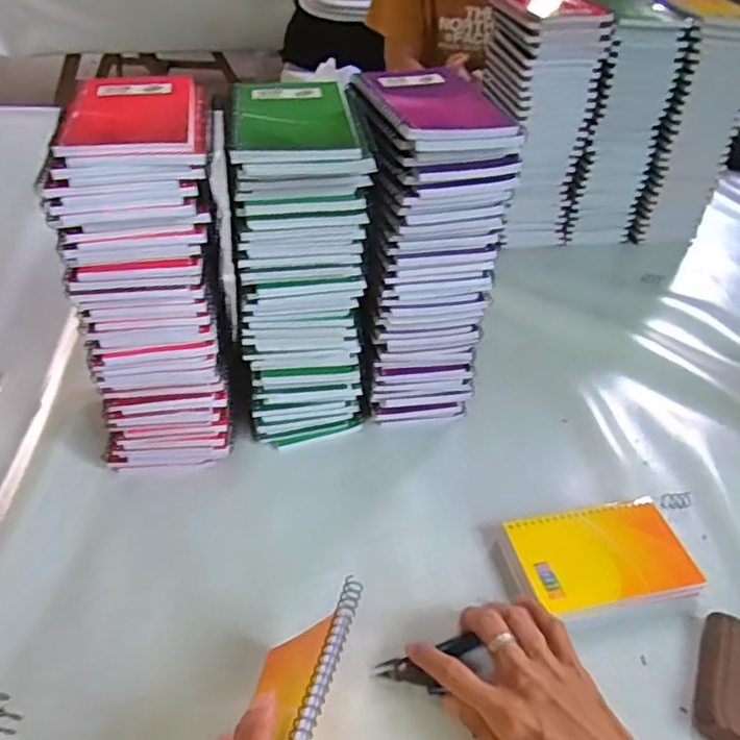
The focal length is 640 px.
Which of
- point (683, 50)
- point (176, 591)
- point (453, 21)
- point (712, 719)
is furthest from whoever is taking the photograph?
point (453, 21)

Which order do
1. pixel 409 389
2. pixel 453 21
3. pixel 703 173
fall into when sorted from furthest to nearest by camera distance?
1. pixel 453 21
2. pixel 703 173
3. pixel 409 389

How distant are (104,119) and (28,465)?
0.301 m

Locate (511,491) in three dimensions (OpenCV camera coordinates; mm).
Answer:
(122, 105, 554)

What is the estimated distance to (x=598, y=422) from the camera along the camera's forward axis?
0.630 metres

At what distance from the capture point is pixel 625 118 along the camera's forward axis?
2.568 ft

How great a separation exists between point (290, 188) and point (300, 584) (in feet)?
0.944

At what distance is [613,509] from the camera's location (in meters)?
0.518

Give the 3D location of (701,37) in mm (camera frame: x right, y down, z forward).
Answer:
(373, -374, 720)

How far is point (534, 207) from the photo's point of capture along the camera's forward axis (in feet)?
2.729

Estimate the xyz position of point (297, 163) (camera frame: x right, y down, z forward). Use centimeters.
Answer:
(-4.6, -13.1, 40.5)

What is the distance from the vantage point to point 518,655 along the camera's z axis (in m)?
0.389

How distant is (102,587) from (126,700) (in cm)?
8.6

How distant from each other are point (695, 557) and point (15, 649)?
0.493m

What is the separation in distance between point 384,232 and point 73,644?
1.173ft

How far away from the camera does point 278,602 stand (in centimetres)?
46.9

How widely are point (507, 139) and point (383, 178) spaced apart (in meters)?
0.092

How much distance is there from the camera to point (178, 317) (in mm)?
472

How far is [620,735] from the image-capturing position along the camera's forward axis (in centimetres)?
36.4

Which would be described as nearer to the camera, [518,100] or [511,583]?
[511,583]

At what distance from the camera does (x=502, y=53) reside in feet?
2.485

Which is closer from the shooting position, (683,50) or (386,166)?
(386,166)

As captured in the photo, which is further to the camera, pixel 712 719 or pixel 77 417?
pixel 77 417
